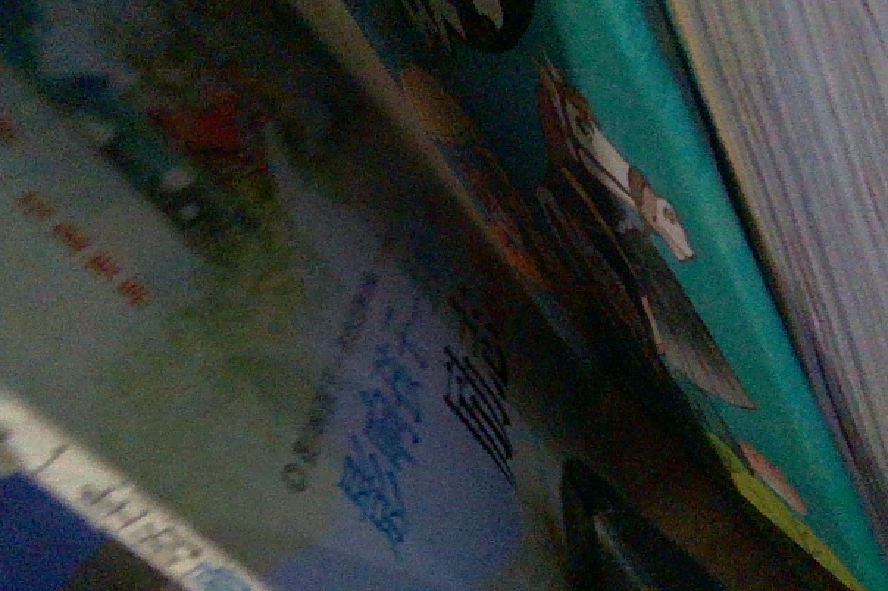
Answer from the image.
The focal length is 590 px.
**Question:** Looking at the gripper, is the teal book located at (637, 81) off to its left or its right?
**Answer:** right

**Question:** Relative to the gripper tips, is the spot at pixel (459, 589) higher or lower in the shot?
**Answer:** lower

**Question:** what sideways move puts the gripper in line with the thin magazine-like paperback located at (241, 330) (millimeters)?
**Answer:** 27 mm left

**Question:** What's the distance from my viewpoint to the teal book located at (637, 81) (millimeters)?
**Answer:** 59 mm

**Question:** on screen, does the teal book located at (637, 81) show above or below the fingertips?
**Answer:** above

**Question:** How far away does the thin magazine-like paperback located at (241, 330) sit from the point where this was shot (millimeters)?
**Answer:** 62 mm

